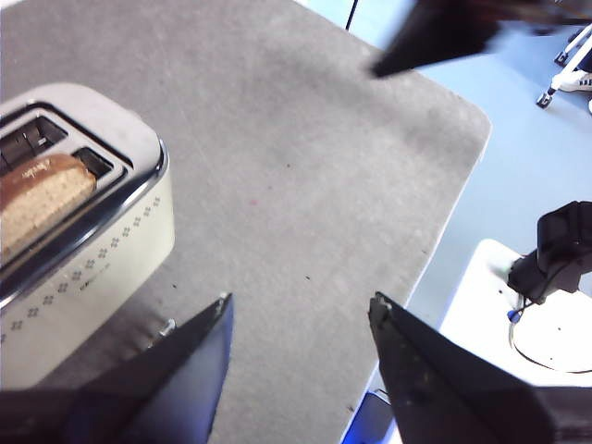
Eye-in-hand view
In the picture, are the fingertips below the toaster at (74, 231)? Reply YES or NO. YES
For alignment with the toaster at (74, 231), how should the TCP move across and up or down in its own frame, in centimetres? Left 17.7 centimetres, down 5.0 centimetres
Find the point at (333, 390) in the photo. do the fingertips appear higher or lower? Higher
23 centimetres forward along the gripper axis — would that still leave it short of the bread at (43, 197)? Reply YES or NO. NO
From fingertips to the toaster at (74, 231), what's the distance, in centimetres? ~26.5 centimetres
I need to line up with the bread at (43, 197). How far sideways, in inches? Left 7.2 inches
